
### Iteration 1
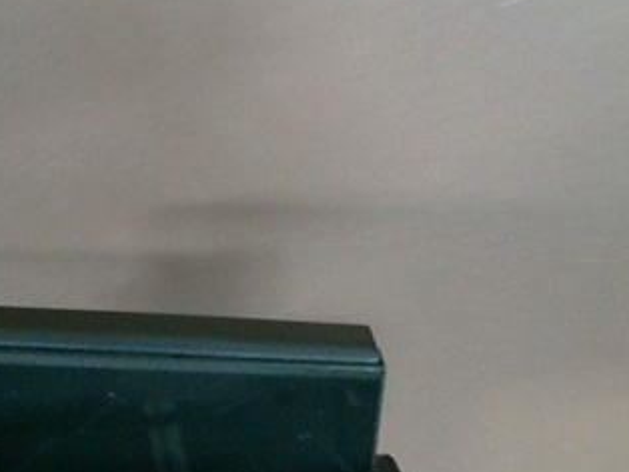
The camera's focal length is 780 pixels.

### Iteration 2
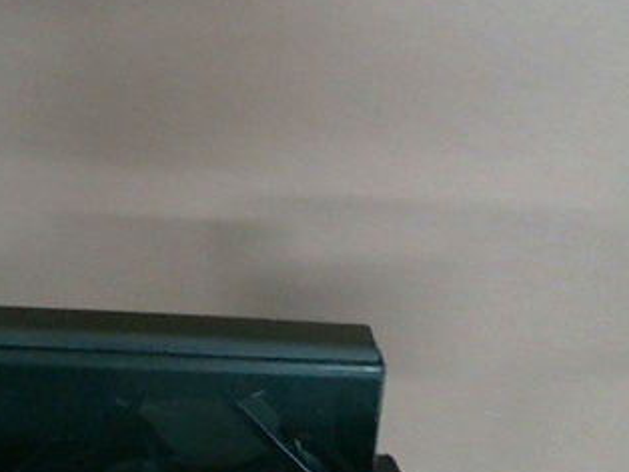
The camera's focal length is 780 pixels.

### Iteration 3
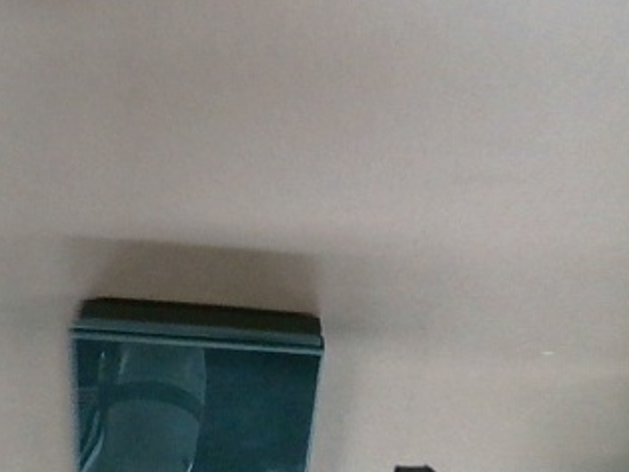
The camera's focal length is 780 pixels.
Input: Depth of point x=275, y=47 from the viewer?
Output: 19.6 centimeters.
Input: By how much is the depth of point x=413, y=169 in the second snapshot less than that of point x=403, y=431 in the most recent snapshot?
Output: 7.1 centimeters.
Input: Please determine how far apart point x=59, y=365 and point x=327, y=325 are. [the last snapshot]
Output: 8.5 centimeters.
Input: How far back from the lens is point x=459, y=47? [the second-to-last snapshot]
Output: 17.1 centimeters.
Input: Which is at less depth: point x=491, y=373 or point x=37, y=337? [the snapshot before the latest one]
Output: Point x=37, y=337.
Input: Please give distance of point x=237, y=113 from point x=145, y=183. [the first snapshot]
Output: 2.7 centimeters.
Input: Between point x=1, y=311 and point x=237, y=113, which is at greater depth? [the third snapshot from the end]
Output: Point x=237, y=113.
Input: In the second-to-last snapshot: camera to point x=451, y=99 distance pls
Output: 17.6 centimeters.
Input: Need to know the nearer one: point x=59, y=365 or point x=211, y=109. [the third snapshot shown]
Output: Point x=211, y=109.
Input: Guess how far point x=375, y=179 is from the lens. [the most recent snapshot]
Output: 21.5 centimeters.
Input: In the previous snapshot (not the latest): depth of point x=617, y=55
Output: 17.4 centimeters.
